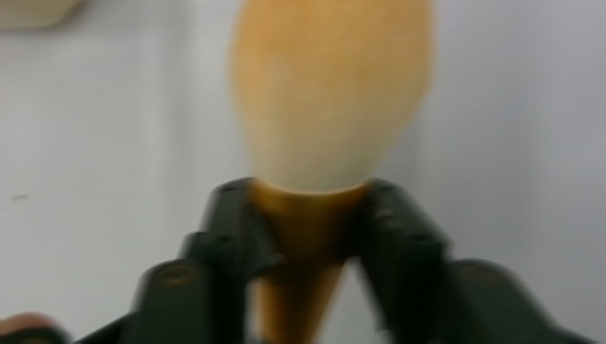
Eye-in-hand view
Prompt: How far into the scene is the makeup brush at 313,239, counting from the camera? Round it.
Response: 8cm.

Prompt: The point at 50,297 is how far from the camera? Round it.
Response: 13cm.

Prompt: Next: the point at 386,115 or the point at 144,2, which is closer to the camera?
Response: The point at 386,115.

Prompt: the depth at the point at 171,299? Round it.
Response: 6cm.

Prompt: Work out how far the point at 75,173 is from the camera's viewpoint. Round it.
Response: 13cm.

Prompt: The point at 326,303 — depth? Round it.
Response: 9cm.

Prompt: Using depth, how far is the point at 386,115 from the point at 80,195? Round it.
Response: 11cm.

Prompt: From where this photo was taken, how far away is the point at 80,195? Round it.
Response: 13cm.

